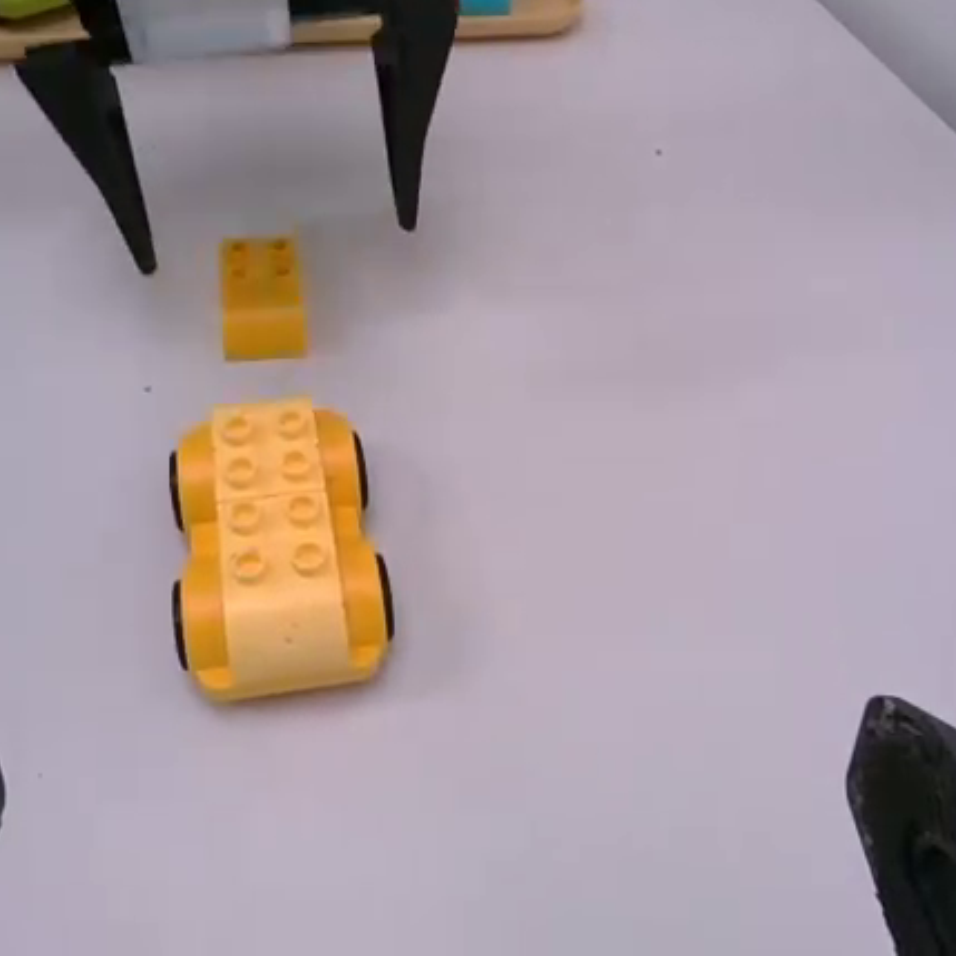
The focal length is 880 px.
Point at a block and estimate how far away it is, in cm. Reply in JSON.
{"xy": [264, 286], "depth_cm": 33.3}
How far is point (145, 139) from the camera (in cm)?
42.7
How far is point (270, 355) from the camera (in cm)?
33.8
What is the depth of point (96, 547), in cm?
28.2
